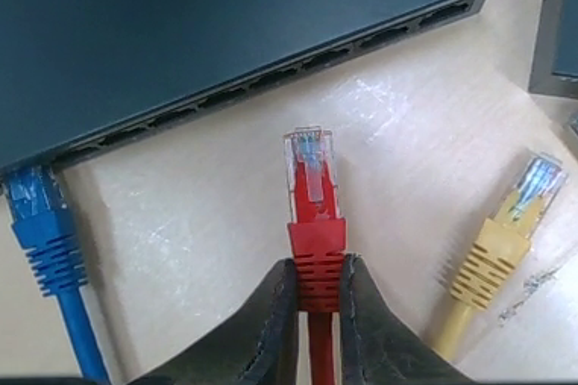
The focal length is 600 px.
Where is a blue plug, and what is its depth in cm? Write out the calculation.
Position in the image: (40, 225)
Edges: (18, 170), (104, 355)
Size in the image = √((104 - 18)² + (355 - 170)²) = 204 px
True size ≈ 5.8 cm
Depth = focal length × true size / size in the image = 600 × 5.8 / 204 = 17.1 cm
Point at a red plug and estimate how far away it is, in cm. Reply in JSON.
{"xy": [313, 199], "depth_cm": 14.1}
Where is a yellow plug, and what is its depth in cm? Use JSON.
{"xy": [510, 225], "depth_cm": 15.9}
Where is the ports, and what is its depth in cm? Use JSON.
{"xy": [295, 70], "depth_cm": 16.2}
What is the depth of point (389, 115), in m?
0.17
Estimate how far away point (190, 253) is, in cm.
17.3
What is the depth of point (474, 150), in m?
0.17
